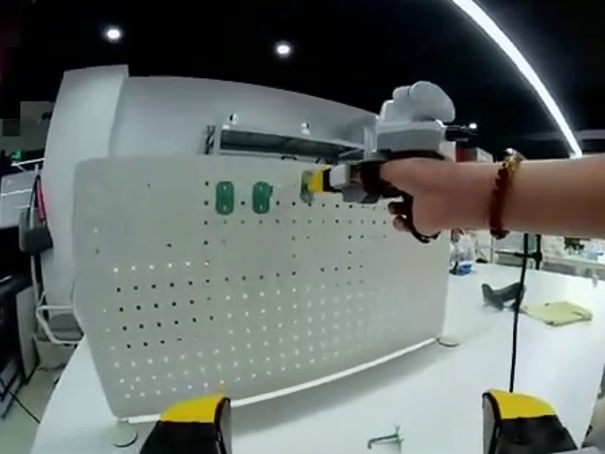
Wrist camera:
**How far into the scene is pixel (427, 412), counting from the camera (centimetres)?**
33 centimetres

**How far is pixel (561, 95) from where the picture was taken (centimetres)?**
241 centimetres

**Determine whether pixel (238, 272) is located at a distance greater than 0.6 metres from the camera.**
No

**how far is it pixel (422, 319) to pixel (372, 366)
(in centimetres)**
16 centimetres

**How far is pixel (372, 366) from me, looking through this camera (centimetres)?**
50 centimetres

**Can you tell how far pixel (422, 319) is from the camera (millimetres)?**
568 millimetres

